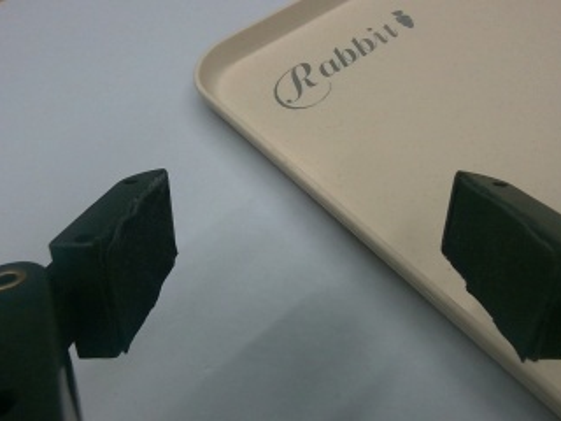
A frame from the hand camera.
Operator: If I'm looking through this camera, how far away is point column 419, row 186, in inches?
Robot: 6.0in
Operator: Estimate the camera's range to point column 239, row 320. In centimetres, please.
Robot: 13.4cm
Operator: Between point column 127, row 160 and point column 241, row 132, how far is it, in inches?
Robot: 2.3in
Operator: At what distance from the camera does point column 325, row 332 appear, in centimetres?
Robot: 12.8cm
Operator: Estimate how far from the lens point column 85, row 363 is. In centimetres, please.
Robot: 13.2cm
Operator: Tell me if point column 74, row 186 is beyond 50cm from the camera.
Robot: nope
